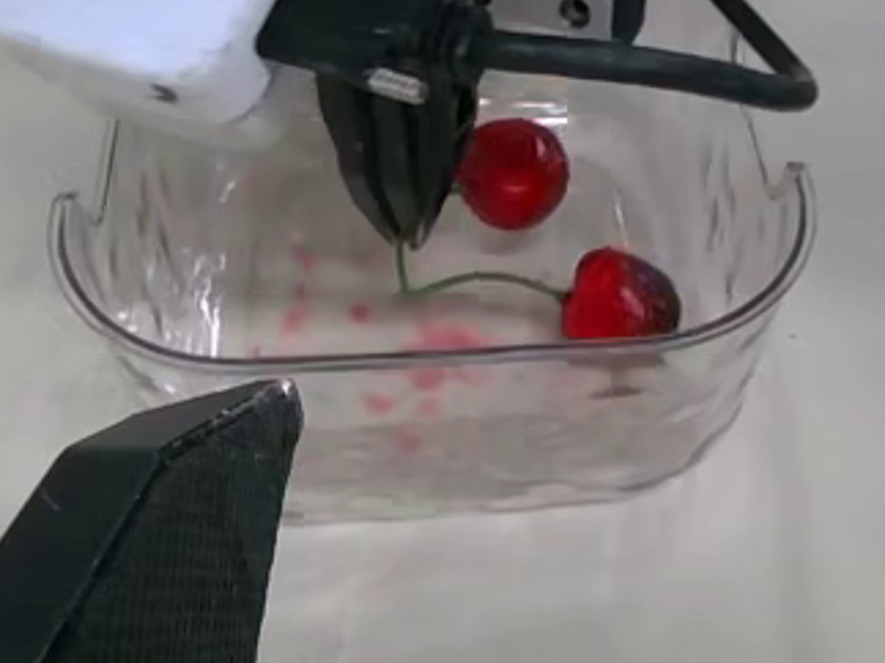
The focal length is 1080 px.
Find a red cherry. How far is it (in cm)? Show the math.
Pixel: (516, 160)
Endpoints: (513, 119), (513, 228)
Size in pixels = 228 - 119 = 109 px
Real size: about 3.0 cm
Distance = focal length * real size / size in pixels = 1080 * 3.0 / 109 = 29.7 cm
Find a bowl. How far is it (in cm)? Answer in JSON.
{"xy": [223, 267], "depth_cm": 29.1}
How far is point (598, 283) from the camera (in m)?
0.273
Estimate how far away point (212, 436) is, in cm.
8.3
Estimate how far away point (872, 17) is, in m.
0.379
